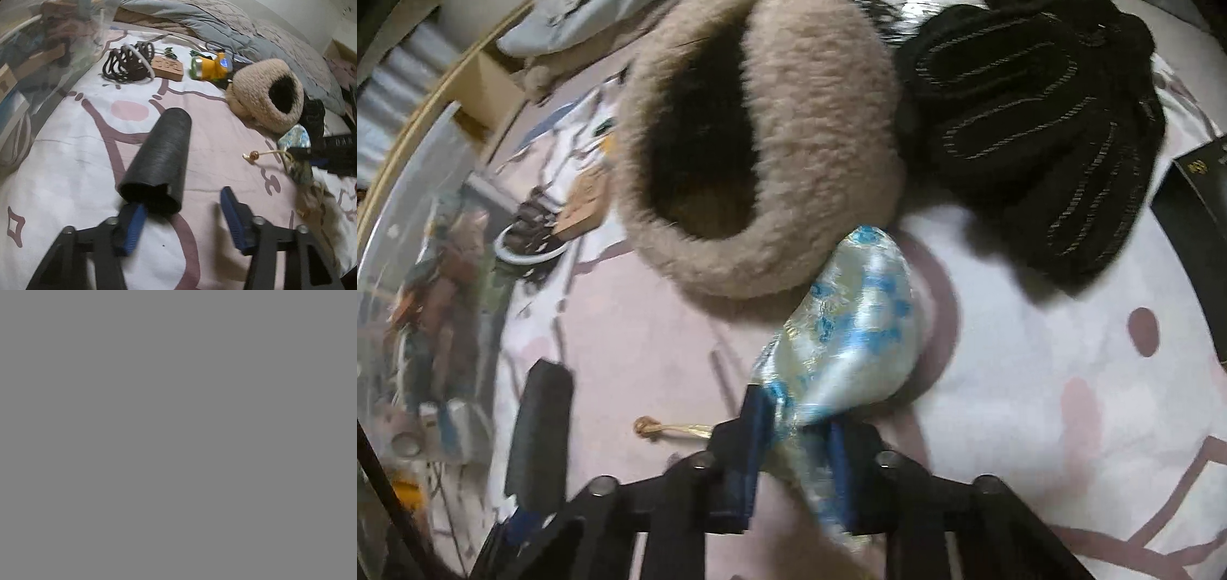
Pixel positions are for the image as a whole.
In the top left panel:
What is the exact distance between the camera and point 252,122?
0.780 ft

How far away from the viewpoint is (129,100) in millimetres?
192

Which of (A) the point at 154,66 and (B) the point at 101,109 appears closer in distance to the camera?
(B) the point at 101,109

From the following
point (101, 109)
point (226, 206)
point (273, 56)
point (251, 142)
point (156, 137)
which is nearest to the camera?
point (226, 206)

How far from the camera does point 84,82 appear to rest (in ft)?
0.66

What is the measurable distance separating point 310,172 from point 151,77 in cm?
28.7

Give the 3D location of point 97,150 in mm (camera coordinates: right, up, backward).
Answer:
(-77, -4, -135)

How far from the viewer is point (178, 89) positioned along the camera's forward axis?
247mm

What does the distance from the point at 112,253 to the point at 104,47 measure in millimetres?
423

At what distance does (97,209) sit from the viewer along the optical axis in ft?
0.33

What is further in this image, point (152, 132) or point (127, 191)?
point (152, 132)

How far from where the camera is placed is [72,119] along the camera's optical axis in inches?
5.83

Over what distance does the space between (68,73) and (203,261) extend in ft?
0.87

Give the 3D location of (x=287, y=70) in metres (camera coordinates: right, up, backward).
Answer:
(0.183, 0.129, -0.199)

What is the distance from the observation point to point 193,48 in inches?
14.96

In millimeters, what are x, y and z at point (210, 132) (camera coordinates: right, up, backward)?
(40, 15, -191)

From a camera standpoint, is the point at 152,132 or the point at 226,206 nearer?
the point at 226,206

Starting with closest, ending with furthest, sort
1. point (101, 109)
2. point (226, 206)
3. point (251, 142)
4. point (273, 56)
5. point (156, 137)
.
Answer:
point (226, 206), point (156, 137), point (101, 109), point (251, 142), point (273, 56)

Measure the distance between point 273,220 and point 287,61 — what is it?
35.65 inches

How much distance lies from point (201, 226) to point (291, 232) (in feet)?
0.23

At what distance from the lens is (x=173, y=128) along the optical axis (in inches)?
5.28

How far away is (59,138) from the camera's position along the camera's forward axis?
5.09 inches

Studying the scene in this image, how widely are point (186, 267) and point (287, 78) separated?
29.5 cm
